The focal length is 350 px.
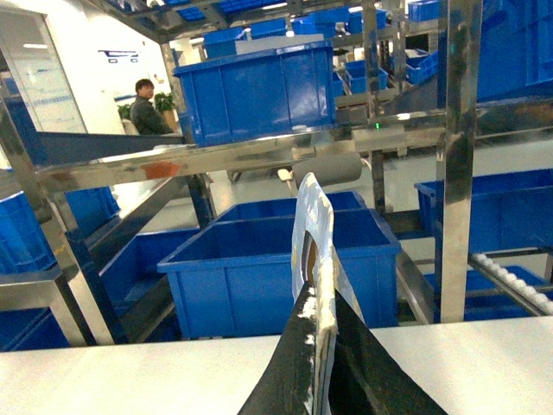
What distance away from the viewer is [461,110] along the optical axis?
1.450 feet

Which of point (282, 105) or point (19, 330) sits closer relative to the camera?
point (282, 105)

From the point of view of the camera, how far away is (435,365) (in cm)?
51.6

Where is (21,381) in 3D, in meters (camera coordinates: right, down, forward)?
(-0.473, 0.301, 0.614)

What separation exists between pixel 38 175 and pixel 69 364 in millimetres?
350

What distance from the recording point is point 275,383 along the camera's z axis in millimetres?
62

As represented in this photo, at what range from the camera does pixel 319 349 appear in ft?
0.236

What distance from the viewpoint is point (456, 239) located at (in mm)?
516

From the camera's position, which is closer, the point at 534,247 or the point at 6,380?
the point at 6,380

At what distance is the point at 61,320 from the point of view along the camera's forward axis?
671 millimetres

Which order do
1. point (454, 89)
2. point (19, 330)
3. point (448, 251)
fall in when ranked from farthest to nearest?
point (19, 330), point (448, 251), point (454, 89)

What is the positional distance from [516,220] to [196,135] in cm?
88.2

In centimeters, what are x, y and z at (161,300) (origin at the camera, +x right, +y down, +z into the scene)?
(-33.7, 23.4, 93.4)

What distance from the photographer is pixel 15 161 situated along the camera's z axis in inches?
21.11

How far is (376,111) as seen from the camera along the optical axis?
110.4 centimetres

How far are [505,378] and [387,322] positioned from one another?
0.725 feet

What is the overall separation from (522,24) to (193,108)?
0.613 metres
